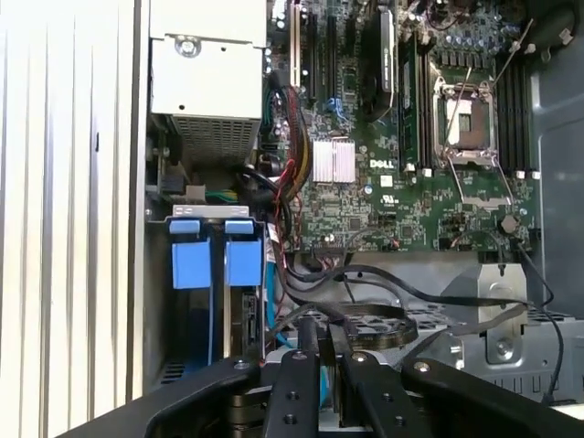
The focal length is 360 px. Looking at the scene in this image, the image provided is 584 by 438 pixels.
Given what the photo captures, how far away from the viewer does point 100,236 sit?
1.126 ft

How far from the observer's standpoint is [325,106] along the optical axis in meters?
0.374

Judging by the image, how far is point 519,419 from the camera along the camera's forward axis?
0.075 meters

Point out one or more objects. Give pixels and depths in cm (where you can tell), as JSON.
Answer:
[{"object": "disk", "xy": [244, 262], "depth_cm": 21.4}, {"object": "flat black cable", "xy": [376, 340]}]

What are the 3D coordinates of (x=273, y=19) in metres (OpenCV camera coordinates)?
(-0.018, -0.199, 0.362)

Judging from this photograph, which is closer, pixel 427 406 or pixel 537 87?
pixel 427 406

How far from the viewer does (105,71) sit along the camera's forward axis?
35.5cm

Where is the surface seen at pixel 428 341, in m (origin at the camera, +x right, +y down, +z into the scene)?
(0.103, 0.093, 0.271)

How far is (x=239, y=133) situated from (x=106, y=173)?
0.599ft

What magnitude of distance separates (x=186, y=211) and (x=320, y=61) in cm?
24.8

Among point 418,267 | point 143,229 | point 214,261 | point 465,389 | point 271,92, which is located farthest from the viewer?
point 418,267

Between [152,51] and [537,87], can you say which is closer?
[152,51]

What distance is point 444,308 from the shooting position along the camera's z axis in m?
0.350

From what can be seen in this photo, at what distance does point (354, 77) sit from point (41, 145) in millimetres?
315

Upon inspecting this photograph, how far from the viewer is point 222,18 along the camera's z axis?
0.693 ft

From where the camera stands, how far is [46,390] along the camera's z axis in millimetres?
323

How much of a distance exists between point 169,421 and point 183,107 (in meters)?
0.168

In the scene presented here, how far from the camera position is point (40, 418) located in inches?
12.62
